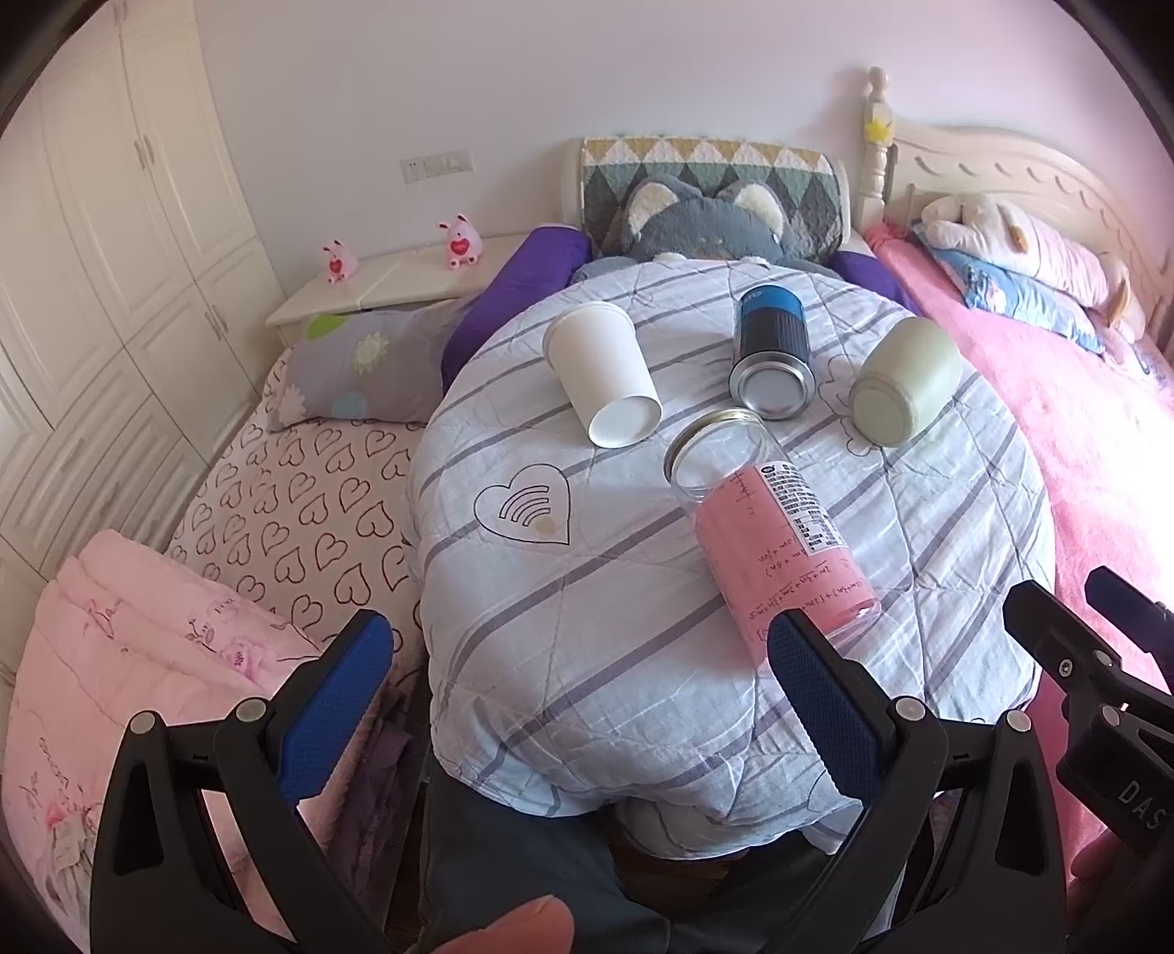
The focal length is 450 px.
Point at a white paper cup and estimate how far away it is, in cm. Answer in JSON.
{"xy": [604, 375], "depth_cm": 29.1}
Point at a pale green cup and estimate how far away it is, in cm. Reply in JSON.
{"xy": [907, 382], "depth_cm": 25.1}
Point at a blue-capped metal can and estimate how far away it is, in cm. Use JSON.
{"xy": [773, 351], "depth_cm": 28.3}
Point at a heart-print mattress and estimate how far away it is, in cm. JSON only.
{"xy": [294, 500], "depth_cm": 92.9}
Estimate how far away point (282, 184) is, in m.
1.20
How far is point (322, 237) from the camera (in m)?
1.39
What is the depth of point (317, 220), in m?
1.33
